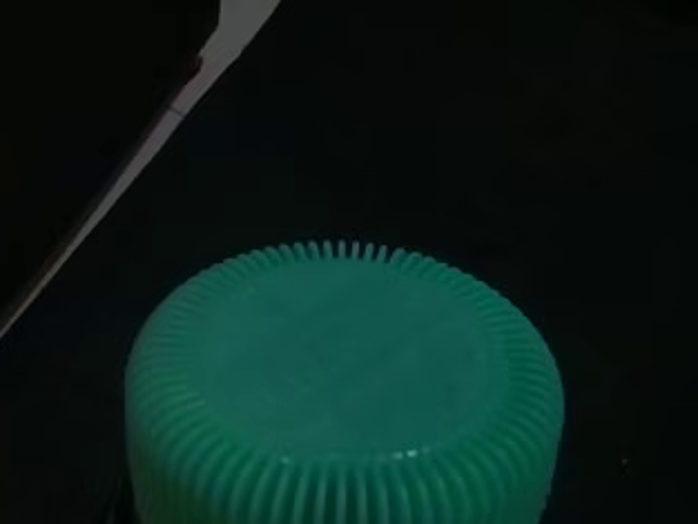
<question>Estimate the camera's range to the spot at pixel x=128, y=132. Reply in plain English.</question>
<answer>The spot at pixel x=128, y=132 sits about 64.7 cm away.</answer>
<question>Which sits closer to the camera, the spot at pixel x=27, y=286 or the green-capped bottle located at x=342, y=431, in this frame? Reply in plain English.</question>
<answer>the green-capped bottle located at x=342, y=431</answer>
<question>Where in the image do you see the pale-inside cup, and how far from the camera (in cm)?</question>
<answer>I don't see a pale-inside cup.</answer>
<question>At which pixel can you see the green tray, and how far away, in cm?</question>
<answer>I'd need a view that shows the green tray, and this one doesn't.</answer>
